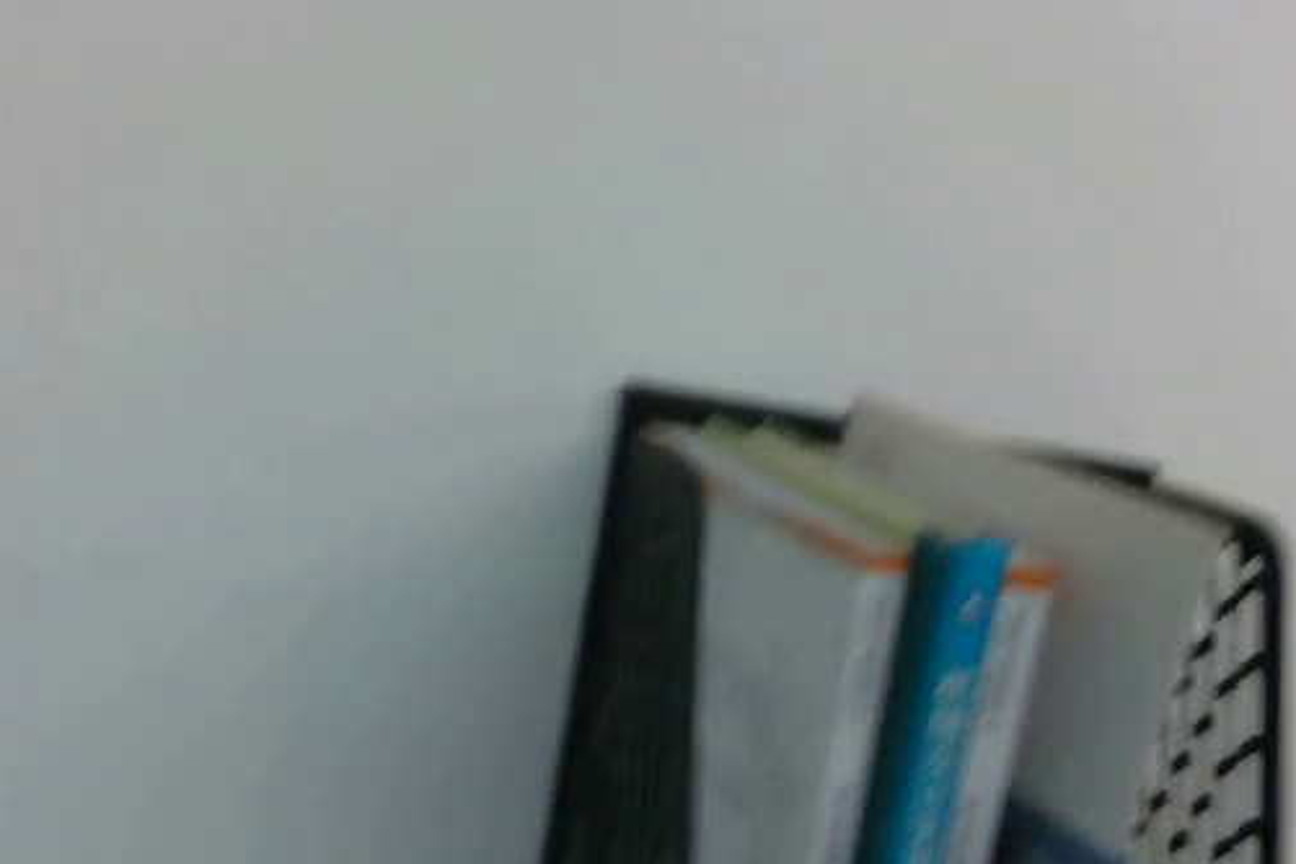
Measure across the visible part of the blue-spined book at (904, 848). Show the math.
True span ≈ 2.6 cm
Endpoints: (860, 839), (948, 858)
Span in pixels = √((948 − 860)² + (858 − 839)²) = 90 px
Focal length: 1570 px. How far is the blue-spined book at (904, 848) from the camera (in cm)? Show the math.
Depth = focal length × true span ÷ span in pixels = 1570 × 2.6 ÷ 90 = 45.4 cm
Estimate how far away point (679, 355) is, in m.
0.597
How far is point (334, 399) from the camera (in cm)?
56.2
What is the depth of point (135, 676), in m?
0.572
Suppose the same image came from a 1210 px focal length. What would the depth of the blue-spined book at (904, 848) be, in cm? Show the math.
Depth = focal length × true span ÷ span in pixels = 1210 × 2.6 ÷ 90 = 35.0 cm
